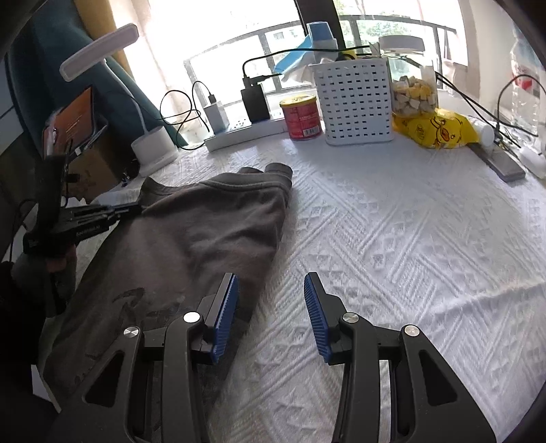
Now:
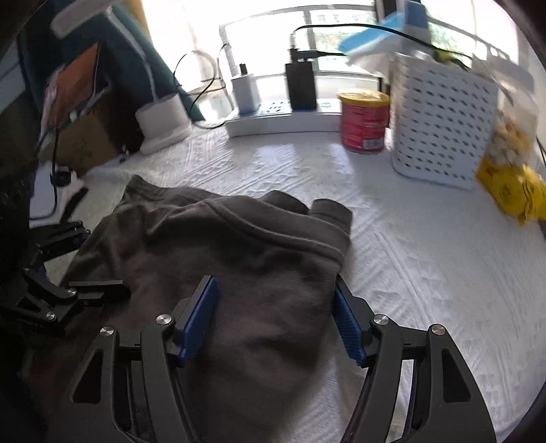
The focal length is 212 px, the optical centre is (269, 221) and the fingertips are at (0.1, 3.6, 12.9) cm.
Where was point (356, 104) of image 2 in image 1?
[291, 106]
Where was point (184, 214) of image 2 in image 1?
[187, 190]
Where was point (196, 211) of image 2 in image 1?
[195, 187]
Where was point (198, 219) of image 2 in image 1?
[196, 190]
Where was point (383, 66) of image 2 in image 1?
[306, 75]
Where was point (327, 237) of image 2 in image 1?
[275, 179]
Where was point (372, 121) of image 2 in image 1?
[305, 115]
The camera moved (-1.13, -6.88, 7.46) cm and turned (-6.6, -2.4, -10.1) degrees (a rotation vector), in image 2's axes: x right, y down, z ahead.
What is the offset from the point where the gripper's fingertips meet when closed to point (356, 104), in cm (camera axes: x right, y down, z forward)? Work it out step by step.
Match in image 1: (291, 106)
Lens distortion: too large to triangulate
Estimated depth ~ 16.7 cm
Right of the camera ~ 8.3 cm
Down from the camera ~ -11.1 cm
From the fingertips = (right, down, depth) - fingertips = (8.3, -11.1, 16.7) - (0.1, 3.6, 12.9) = (8.2, -14.7, 3.8) cm
Between the fingers? no
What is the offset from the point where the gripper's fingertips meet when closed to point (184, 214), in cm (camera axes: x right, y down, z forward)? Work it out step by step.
Match in image 1: (187, 190)
Lens distortion: small
Without the rotation = (187, 190) rotated by (6.6, 2.4, 10.1) degrees = (204, 152)
Disparity in y = 152 - 214 = -62 px
Pixels from centre = 152 - 221 = -69 px
Depth = (focal length * move down - pixels from centre * move ahead) / disparity = (212 * (-6.88) - (-69) * 7.46) / (-62) = (-1458.56 - (-514.74)) / (-62) = -943.82 / (-62) = 15.2 cm
Right of the camera ~ -6.5 cm
Down from the camera ~ -0.5 cm
From the fingertips = (right, down, depth) - fingertips = (-6.5, -0.5, 15.2) - (0.1, 3.6, 12.9) = (-6.6, -4.1, 2.3) cm
Between the fingers? no
